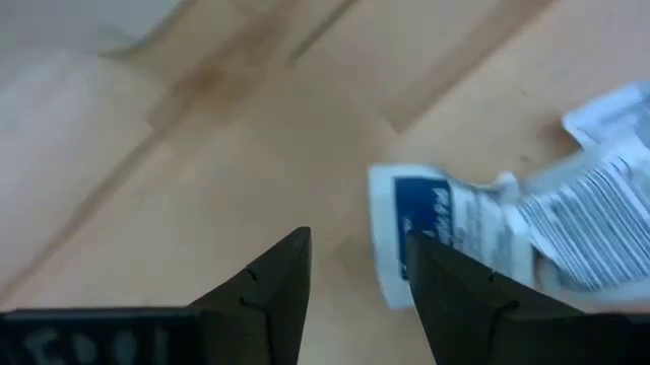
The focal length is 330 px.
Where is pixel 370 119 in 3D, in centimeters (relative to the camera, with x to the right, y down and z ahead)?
(1.5, -2.3, 11.4)

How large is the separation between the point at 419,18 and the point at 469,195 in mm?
61

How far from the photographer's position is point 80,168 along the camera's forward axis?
0.397 feet

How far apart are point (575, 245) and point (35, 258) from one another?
0.19 meters

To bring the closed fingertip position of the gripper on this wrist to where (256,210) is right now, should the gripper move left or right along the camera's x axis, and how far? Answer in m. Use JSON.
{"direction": "left", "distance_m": 0.036}

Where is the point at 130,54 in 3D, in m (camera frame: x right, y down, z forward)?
(-0.070, -0.047, 0.116)

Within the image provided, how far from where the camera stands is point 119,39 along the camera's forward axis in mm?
114

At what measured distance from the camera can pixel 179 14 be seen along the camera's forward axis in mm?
114

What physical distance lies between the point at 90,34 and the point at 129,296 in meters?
0.10

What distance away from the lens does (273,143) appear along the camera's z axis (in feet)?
0.38

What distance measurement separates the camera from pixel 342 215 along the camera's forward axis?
0.12m

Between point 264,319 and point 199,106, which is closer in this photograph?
point 264,319

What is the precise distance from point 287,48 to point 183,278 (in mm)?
92

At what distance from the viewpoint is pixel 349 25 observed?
0.11 m

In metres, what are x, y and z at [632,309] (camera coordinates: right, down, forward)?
(0.105, 0.043, 0.112)

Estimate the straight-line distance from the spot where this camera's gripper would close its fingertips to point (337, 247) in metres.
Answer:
0.01

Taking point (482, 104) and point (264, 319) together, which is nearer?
point (264, 319)

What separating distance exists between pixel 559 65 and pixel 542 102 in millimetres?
13

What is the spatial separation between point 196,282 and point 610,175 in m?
0.14

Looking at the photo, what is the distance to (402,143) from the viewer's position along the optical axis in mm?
114

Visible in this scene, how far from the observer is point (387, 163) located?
0.377 ft

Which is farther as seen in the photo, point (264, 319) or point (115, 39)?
point (115, 39)

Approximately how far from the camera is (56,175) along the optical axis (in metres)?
0.12

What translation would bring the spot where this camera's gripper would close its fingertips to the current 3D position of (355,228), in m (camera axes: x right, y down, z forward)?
(0.000, -0.004, 0.008)

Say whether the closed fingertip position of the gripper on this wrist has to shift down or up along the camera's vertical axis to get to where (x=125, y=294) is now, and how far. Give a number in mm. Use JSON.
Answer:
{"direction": "down", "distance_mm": 23}
